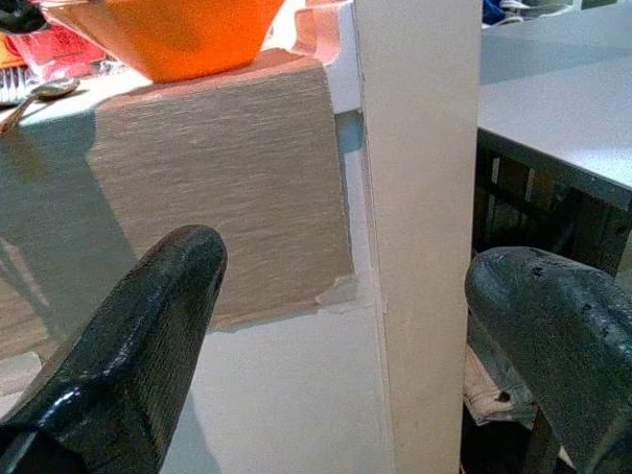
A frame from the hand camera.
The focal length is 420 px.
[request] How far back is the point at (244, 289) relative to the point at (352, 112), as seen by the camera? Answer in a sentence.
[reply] That's about 5 centimetres.
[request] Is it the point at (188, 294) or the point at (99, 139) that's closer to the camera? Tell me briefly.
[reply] Looks like the point at (188, 294).
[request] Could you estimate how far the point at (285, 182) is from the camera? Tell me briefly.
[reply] About 33 centimetres from the camera.
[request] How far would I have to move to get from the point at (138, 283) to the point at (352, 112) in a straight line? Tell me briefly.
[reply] Just about 28 centimetres.
